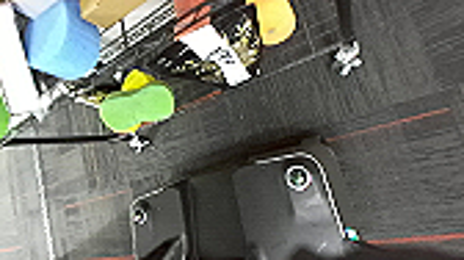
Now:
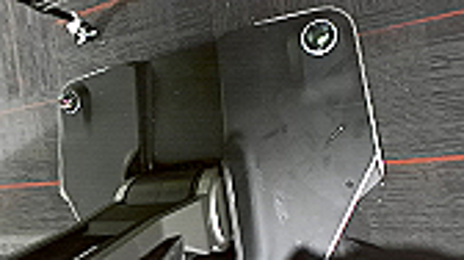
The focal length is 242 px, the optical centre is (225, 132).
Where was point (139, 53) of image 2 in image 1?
[181, 156]
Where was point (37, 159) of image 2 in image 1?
[113, 238]
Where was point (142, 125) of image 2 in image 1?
[188, 233]
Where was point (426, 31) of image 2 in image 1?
[402, 131]
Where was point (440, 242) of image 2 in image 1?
out of view
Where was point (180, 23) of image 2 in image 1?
[209, 131]
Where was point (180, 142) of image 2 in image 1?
[216, 245]
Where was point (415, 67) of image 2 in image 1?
[399, 159]
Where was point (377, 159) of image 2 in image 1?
out of view
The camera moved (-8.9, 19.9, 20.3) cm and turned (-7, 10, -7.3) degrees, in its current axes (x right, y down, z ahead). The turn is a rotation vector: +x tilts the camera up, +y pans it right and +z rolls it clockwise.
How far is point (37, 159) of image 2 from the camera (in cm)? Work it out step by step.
Match in image 1: (113, 238)
Lens distortion: small
With the camera's turn undone = (113, 238) rotated by (7, -10, 7.3) degrees = (51, 195)
Shift in y = 195 − 159 = 36 px
Pixels from centre = 195 − 132 = 63 px
Depth = (focal length × move down − pixels from centre × move ahead) / shift = (242 × 19.9 − 63 × 20.3) / 36 = (4815.8 − 1278.9) / 36 = 3536.9 / 36 = 98.2 cm
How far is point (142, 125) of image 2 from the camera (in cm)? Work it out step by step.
Match in image 1: (188, 233)
Lens distortion: small
With the camera's turn undone = (188, 233) rotated by (7, -10, 7.3) degrees = (135, 195)
Shift in y = 195 − 125 = 70 px
Pixels from centre = 195 − 132 = 63 px
Depth = (focal length × move down − pixels from centre × move ahead) / shift = (242 × 19.9 − 63 × 20.3) / 70 = (4815.8 − 1278.9) / 70 = 3536.9 / 70 = 50.5 cm
